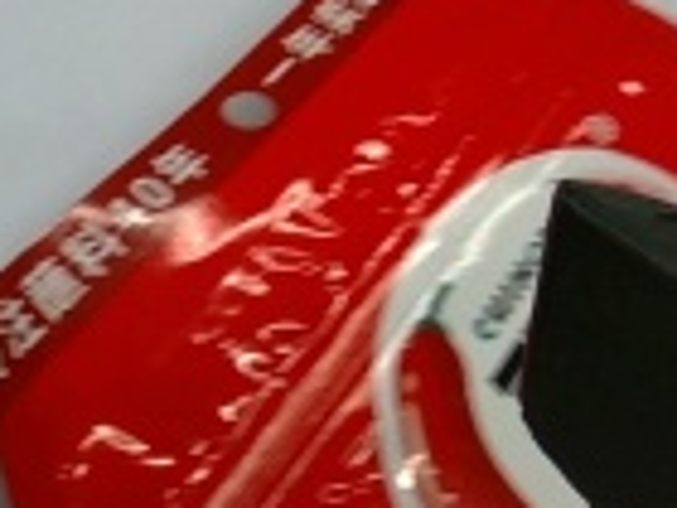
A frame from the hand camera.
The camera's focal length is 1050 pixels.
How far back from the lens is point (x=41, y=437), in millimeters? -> The camera is 124 mm from point (x=41, y=437).
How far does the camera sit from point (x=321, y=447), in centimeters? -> It's roughly 14.2 cm from the lens.
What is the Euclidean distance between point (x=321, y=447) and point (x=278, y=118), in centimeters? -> Roughly 5.5 cm.
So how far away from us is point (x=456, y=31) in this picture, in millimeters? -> Point (x=456, y=31) sits about 194 mm away.
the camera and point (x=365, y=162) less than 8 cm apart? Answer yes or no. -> no
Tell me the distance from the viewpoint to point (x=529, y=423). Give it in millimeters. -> About 117 mm.
